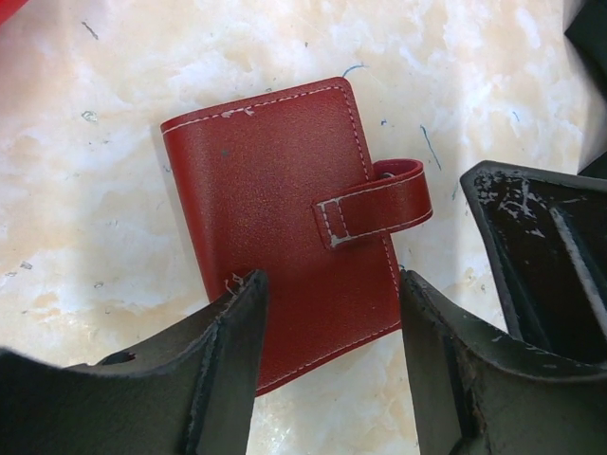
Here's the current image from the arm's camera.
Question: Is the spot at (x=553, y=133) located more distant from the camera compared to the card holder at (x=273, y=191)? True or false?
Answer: true

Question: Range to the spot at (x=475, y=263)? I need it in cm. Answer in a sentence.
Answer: Its depth is about 21.1 centimeters.

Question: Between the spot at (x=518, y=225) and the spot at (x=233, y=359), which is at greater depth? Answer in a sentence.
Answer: The spot at (x=518, y=225) sits farther back.

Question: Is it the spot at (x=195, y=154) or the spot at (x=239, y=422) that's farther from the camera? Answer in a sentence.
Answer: The spot at (x=195, y=154) sits farther back.

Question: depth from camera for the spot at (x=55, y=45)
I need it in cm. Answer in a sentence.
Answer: The camera is 14.7 centimeters from the spot at (x=55, y=45).

